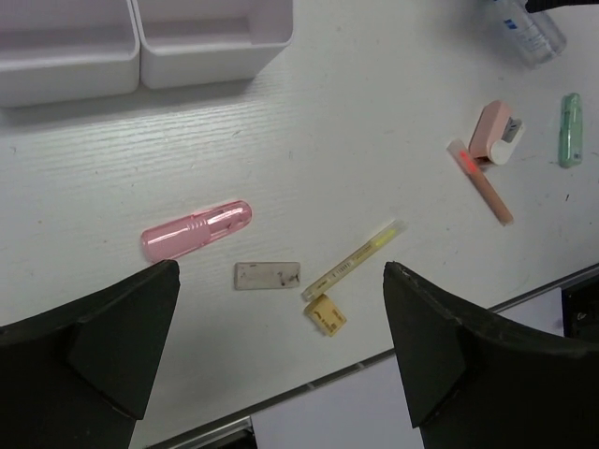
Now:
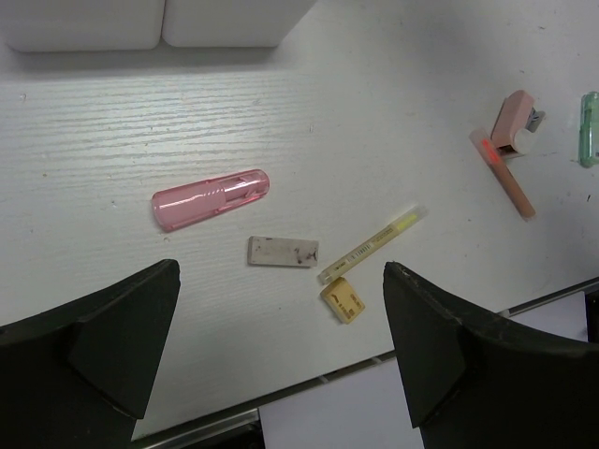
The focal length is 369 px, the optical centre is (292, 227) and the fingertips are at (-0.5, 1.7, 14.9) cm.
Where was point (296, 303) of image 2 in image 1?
[281, 320]
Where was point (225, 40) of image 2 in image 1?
[202, 79]
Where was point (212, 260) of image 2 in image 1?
[201, 287]
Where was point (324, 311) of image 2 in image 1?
[308, 326]
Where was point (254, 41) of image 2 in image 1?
[230, 77]
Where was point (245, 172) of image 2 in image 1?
[228, 204]
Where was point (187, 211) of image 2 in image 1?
[175, 244]
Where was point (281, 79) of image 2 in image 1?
[259, 110]
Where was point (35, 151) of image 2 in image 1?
[28, 200]
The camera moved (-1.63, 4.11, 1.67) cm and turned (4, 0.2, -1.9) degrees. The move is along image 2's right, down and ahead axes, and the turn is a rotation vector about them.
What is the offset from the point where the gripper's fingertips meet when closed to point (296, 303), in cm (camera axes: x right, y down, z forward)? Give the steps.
Same point in image 1: (281, 320)
Lens distortion: small
Without the rotation = (281, 320) rotated by (-4, -0.2, 1.9) degrees = (276, 347)
Parallax in y = 347 - 303 = 44 px
Pixels from centre = 347 - 227 = 120 px
Depth = (focal length * move down - pixels from centre * move ahead) / parallax = (369 * 4.11 - 120 * 1.67) / 44 = (1516.59 - 200.4) / 44 = 1316.19 / 44 = 29.9 cm
Right of the camera = (x - centre x) * depth / focal length = (296 - 292) * 29.9 / 369 = 0.3 cm
Down from the camera = (y - centre y) * depth / focal length = (303 - 227) * 29.9 / 369 = 6.2 cm
Offset = (right, down, depth) - fingertips = (0.3, 6.2, 29.9) - (-0.5, 1.7, 14.9) = (0.8, 4.5, 15.0) cm
Between the fingers? no
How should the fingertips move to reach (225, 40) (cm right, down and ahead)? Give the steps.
Same point in image 1: (202, 79)
Lens distortion: small
Without the rotation = (202, 79) rotated by (-4, -0.2, 1.9) degrees = (207, 105)
Parallax in y = 105 - 40 = 65 px
Pixels from centre = 105 - 227 = -122 px
Depth = (focal length * move down - pixels from centre * move ahead) / parallax = (369 * 4.11 - (-122) * 1.67) / 65 = (1516.59 - (-203.74)) / 65 = 1720.33 / 65 = 26.5 cm
Right of the camera ~ -4.9 cm
Down from the camera ~ -13.6 cm
Offset = (right, down, depth) - fingertips = (-4.9, -13.6, 26.5) - (-0.5, 1.7, 14.9) = (-4.4, -15.3, 11.6) cm
Between the fingers? no
